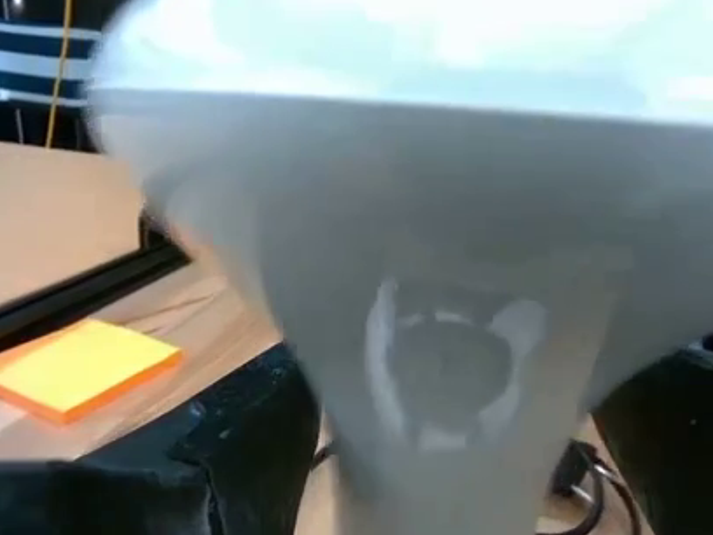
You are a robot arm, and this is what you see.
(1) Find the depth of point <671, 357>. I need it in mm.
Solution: Approximately 78 mm.
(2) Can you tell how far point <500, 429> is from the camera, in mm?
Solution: Approximately 77 mm.
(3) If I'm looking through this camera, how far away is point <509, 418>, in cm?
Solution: Approximately 7.7 cm.
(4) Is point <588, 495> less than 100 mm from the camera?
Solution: No.
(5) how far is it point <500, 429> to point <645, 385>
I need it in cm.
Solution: Approximately 2.5 cm.
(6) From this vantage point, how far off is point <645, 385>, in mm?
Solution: Approximately 83 mm.
